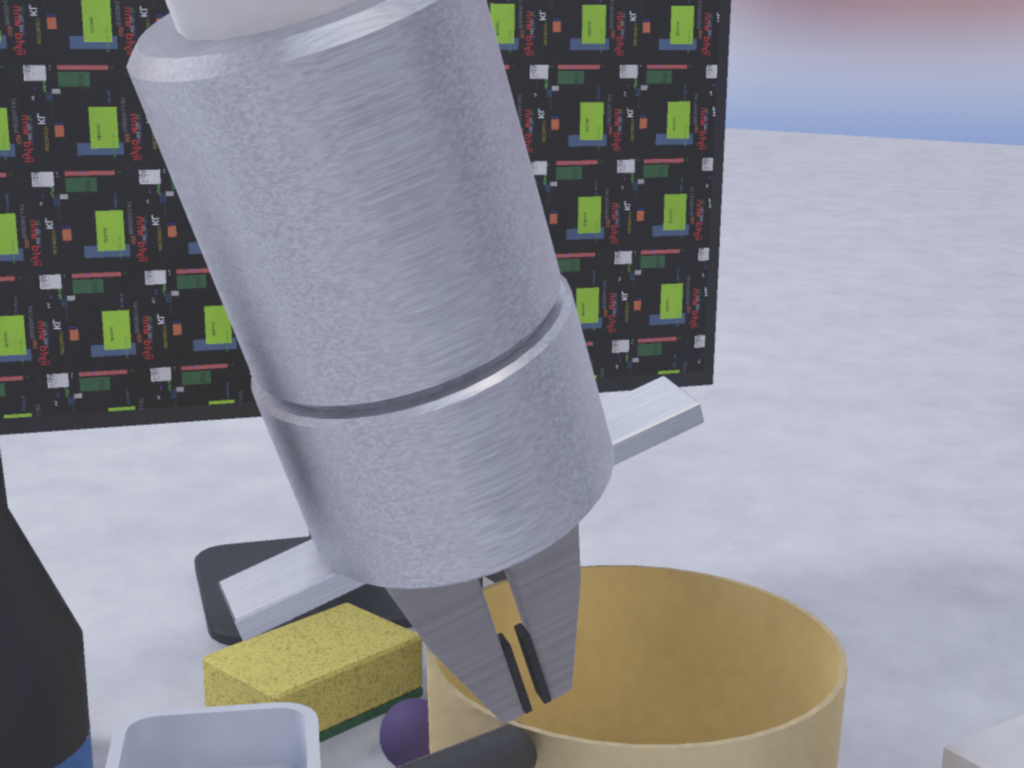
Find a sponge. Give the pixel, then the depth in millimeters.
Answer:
(322, 668), 809 millimeters

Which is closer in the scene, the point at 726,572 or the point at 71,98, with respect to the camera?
the point at 71,98

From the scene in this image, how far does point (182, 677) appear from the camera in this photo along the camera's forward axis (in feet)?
2.91

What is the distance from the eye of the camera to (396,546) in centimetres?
27.8

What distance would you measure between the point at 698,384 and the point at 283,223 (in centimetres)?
84.5

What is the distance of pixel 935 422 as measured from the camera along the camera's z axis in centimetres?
146.3

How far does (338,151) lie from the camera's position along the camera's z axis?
0.24 meters

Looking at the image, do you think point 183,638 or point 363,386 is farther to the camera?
point 183,638

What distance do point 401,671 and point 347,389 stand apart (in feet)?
2.00

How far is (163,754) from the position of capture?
767 mm

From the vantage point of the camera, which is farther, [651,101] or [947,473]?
[947,473]

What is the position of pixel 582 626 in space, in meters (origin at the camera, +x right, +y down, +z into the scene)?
(0.039, 0.134, 0.773)

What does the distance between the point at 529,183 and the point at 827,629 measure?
0.48 m

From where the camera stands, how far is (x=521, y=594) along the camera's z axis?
32.4cm

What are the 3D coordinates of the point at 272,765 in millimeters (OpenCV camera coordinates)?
(-133, 211, 778)

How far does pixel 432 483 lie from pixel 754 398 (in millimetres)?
1311

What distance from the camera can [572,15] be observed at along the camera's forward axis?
3.179ft

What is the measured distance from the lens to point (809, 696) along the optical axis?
0.71 m
